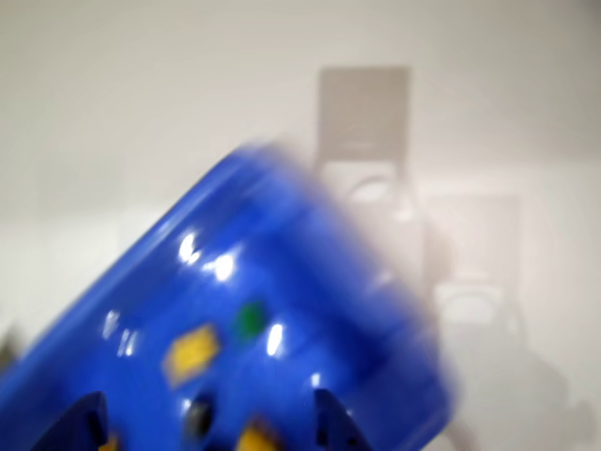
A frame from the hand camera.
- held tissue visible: N
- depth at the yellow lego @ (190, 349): 19.5 cm
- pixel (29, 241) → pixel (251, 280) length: 14.7 cm
